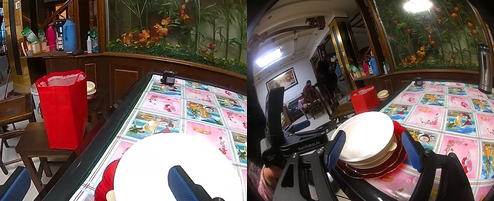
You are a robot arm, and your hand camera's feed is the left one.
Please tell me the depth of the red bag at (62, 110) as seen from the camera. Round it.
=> From where the picture was taken, the red bag at (62, 110) is about 60 cm away.
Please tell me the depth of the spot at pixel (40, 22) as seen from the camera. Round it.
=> From where the picture was taken, the spot at pixel (40, 22) is about 182 cm away.
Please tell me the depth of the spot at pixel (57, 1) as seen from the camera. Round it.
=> From where the picture was taken, the spot at pixel (57, 1) is about 395 cm away.
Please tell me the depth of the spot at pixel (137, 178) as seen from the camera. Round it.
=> From where the picture was taken, the spot at pixel (137, 178) is about 15 cm away.
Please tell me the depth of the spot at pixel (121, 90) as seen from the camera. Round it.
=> From where the picture was taken, the spot at pixel (121, 90) is about 165 cm away.
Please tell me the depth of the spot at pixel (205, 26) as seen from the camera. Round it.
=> From where the picture was taken, the spot at pixel (205, 26) is about 125 cm away.
